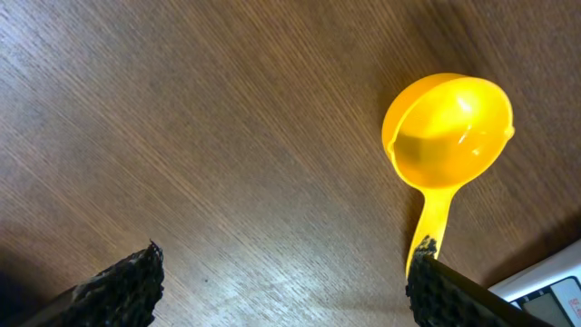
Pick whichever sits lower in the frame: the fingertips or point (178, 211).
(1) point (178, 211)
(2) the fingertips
(2) the fingertips
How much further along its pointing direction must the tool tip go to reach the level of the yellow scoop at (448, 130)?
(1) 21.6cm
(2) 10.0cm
(2) 10.0cm
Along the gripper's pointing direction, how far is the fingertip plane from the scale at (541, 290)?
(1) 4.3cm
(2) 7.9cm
(2) 7.9cm
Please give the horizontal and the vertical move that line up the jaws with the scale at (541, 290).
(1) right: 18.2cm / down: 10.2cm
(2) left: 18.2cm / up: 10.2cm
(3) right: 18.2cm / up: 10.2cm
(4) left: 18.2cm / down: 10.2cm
(1) right: 18.2cm / down: 10.2cm
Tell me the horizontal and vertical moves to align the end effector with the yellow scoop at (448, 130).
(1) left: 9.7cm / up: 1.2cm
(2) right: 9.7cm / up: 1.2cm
(2) right: 9.7cm / up: 1.2cm
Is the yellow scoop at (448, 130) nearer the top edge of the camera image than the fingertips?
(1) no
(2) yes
(2) yes
